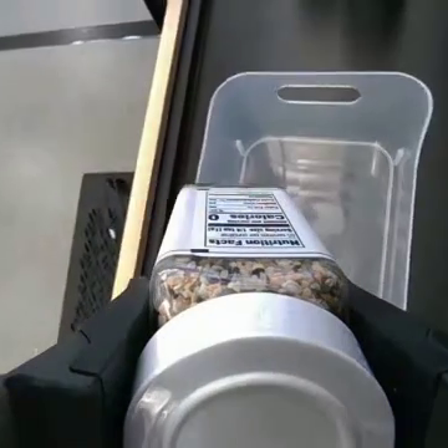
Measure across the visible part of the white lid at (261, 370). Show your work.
Actual size ≈ 3.7 cm
Edge pixels: (138, 370), (367, 370)
Size in the image = 367 − 138 = 229 px
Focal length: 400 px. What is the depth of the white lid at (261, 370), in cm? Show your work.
Depth = focal length × actual size ÷ size in the image = 400 × 3.7 ÷ 229 = 6.5 cm
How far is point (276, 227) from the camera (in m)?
0.10
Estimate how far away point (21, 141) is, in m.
1.42
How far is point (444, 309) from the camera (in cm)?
28.3
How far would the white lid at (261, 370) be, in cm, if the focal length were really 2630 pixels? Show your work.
Depth = focal length × actual size ÷ size in the image = 2630 × 3.7 ÷ 229 = 42.5 cm
